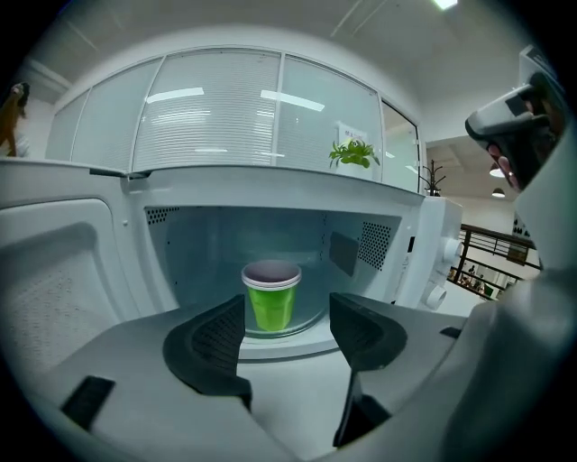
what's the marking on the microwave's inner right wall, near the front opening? a patch of small dark holes
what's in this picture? A wrist-camera view of a two-jawed gripper reaching toward a green cup inside an open white microwave, with glass panels and a green plant behind it.
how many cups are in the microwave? There is one cup in the microwave.
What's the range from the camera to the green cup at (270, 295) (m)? 0.154 m.
